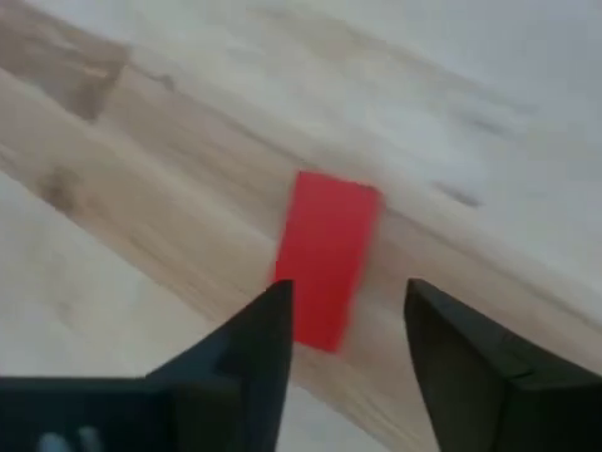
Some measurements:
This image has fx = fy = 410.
Need depth of the spot at pixel (42,42) from the camera.
A: 31.3 cm B: 19.6 cm C: 49.8 cm D: 12.3 cm
B
Report the depth value at the spot at pixel (470,256).
A: 14.4 cm B: 8.6 cm C: 5.2 cm
A
From where this photo was taken, how far away is the red block at (327,256)?
A: 7.3 cm B: 10.2 cm C: 5.2 cm D: 14.4 cm
D
What depth does the camera see the spot at pixel (258,235) at?
A: 51.7 cm B: 29.3 cm C: 16.6 cm D: 91.3 cm
C
Which is closer to where the photo was taken from, the spot at pixel (48,242) or the spot at pixel (260,104)?
A: the spot at pixel (48,242) B: the spot at pixel (260,104)
B
Would you say the spot at pixel (157,35) lies more than 30 cm from where the camera is?
A: No B: Yes
A
What distance separates the spot at pixel (186,157) from the camera?
A: 17.5 cm B: 10.8 cm
A
